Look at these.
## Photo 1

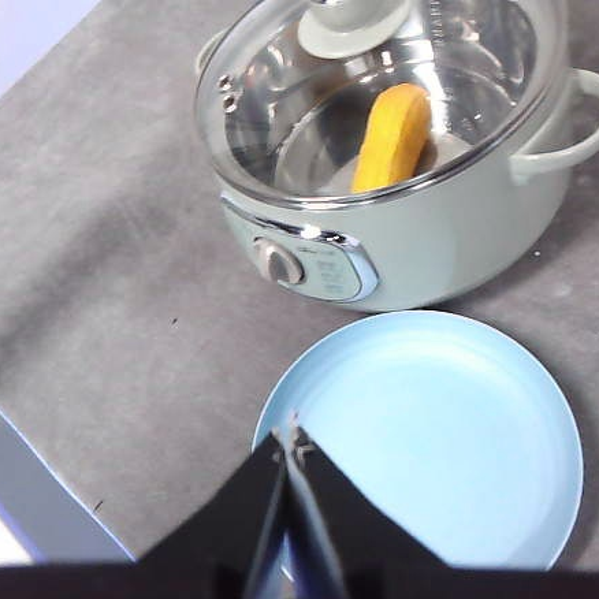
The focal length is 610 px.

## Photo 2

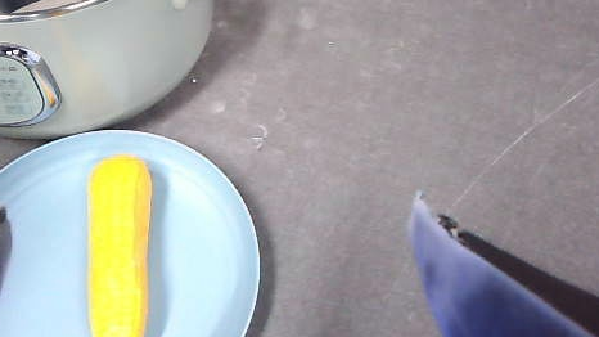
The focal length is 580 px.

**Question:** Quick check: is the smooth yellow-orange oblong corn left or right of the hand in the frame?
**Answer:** Left

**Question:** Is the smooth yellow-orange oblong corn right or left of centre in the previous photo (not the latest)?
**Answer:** Right

